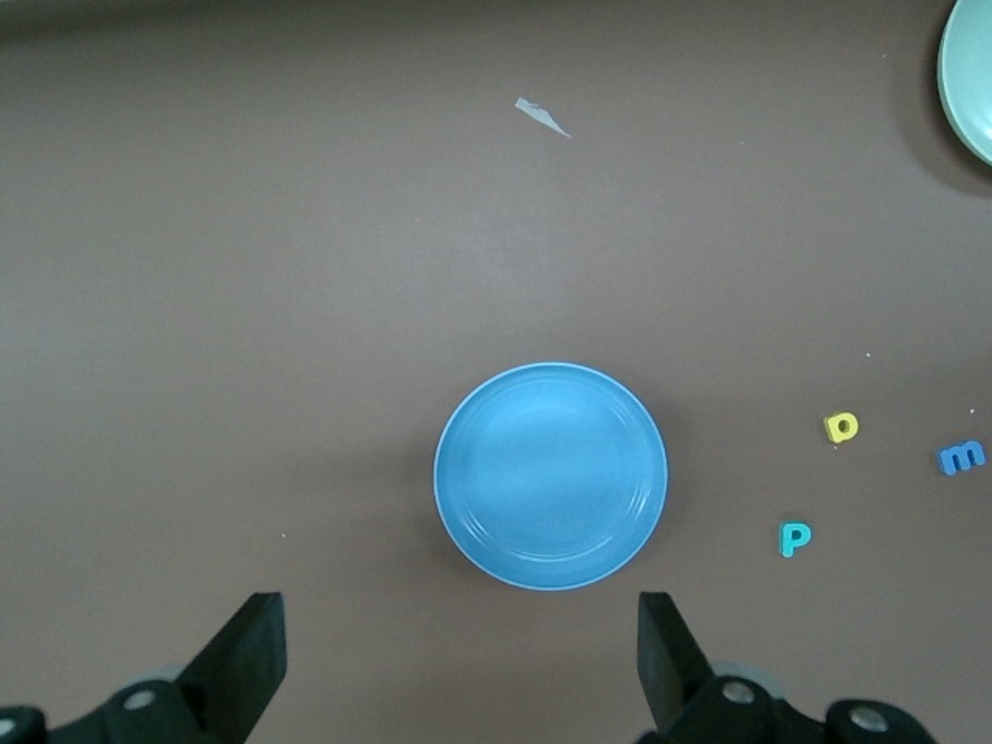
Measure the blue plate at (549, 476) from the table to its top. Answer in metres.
about 0.021 meters
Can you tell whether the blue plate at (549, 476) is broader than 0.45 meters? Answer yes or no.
no
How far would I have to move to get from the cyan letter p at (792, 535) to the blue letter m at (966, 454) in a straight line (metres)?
about 0.168 meters
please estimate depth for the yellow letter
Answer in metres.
about 0.530 meters
